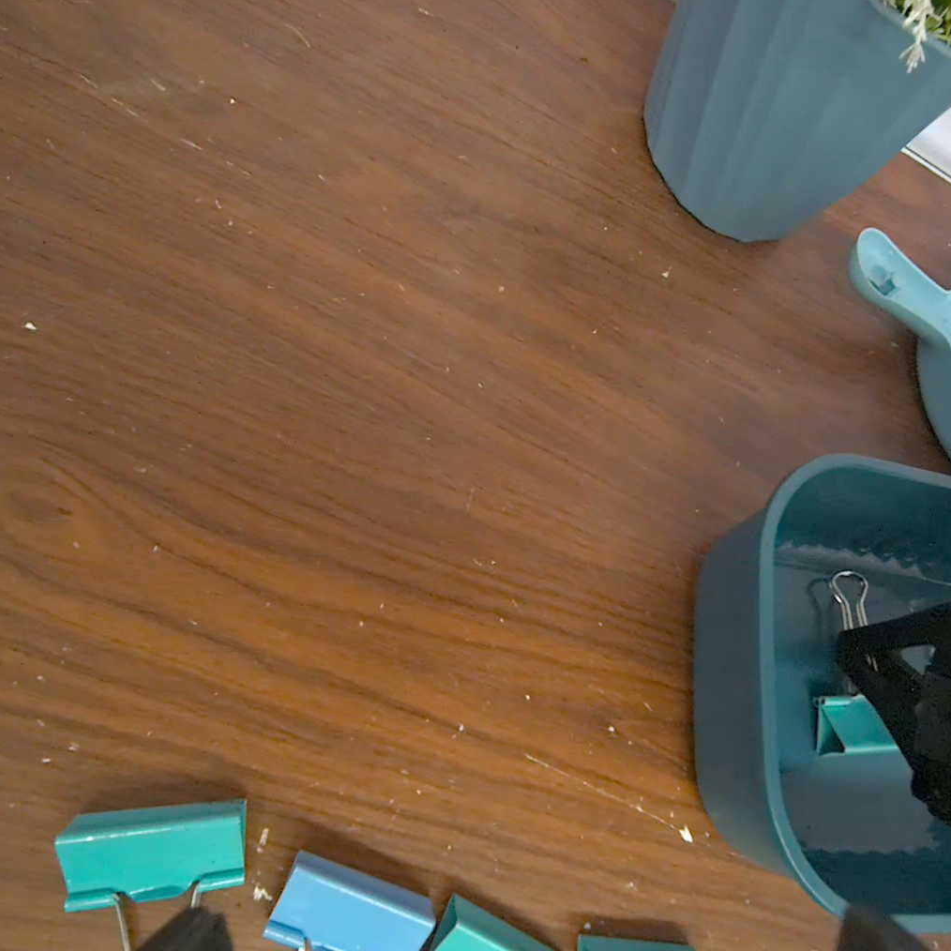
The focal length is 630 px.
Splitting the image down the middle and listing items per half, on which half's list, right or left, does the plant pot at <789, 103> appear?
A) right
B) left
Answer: A)
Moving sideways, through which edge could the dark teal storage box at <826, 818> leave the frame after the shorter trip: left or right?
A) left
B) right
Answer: B)
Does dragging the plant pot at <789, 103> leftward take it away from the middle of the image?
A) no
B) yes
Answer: A)
